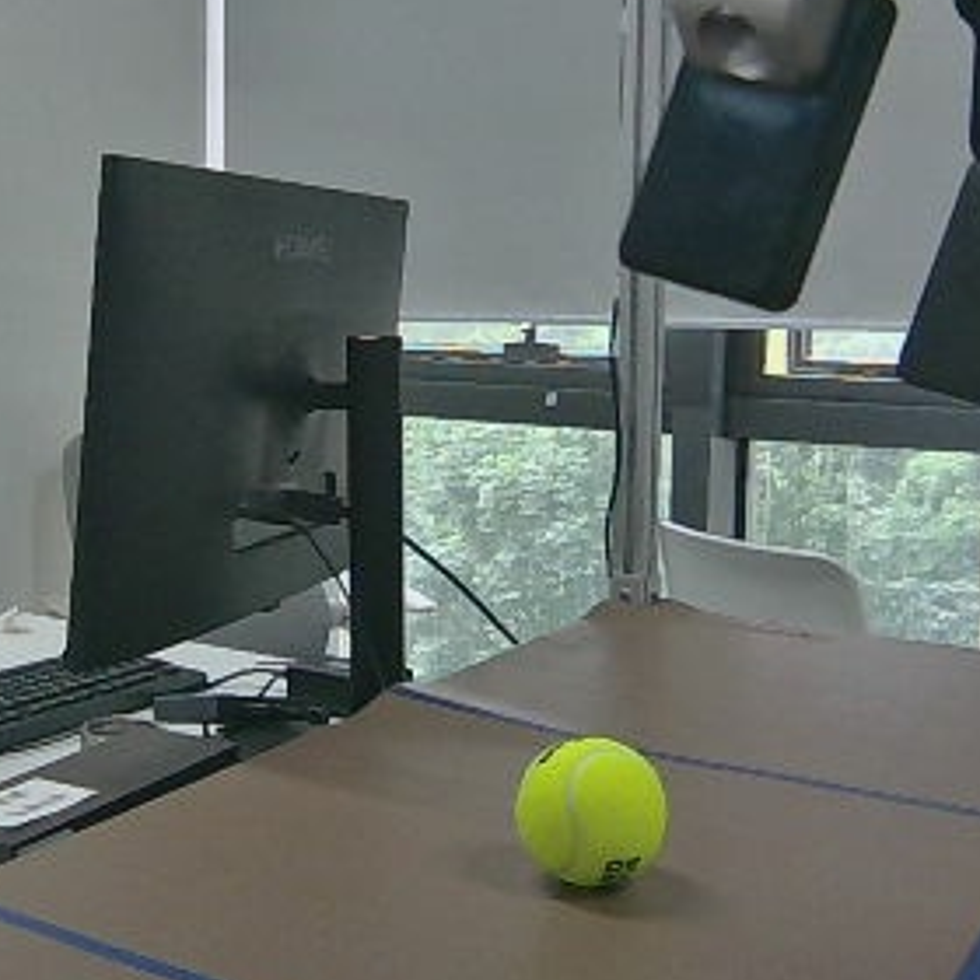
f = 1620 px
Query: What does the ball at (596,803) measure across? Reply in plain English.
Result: It's about 0.068 m across.
